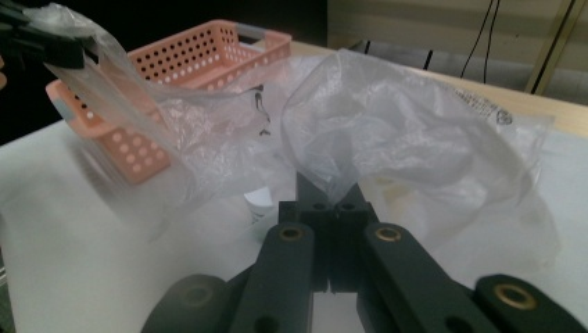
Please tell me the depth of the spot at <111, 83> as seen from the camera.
That's 24.6 centimeters.

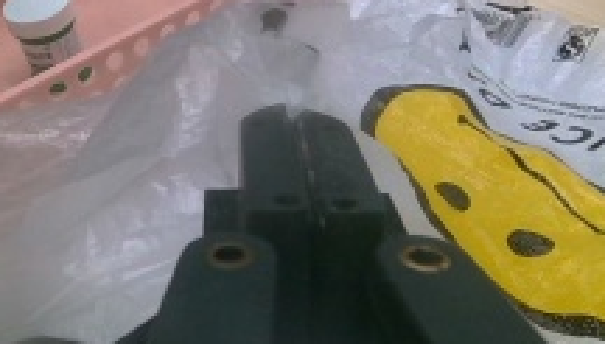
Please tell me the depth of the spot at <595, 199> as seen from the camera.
That's 26.2 centimeters.

